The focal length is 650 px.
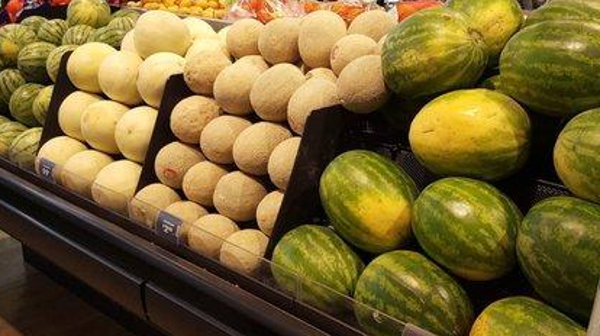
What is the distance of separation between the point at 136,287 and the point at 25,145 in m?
0.93

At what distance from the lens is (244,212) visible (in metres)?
1.69

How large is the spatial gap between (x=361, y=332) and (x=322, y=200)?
31cm

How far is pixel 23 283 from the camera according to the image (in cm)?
312

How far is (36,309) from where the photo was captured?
290 cm

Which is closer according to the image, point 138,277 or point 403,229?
point 403,229

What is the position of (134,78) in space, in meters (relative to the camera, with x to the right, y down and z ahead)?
(-0.54, -0.29, 2.11)

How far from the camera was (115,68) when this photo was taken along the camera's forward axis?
2.10 meters

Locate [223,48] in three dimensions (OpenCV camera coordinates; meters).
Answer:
(-0.24, -0.38, 2.05)

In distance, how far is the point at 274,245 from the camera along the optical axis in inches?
59.1

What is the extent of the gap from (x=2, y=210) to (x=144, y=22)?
820 millimetres

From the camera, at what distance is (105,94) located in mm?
2288

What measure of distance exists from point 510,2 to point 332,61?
1.56ft

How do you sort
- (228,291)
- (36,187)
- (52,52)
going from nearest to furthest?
(228,291), (36,187), (52,52)

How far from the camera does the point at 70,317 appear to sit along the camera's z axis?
2849 millimetres

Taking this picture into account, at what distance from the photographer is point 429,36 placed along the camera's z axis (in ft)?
4.27

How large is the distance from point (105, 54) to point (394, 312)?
1.52 metres

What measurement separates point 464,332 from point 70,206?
4.20 feet

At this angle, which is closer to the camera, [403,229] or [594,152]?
[594,152]

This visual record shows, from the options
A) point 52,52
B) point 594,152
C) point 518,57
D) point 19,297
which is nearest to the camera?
point 594,152

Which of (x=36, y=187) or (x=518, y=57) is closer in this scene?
(x=518, y=57)

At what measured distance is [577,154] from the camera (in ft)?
3.47

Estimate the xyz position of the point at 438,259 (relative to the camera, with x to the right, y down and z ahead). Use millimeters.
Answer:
(256, 170, 1195)
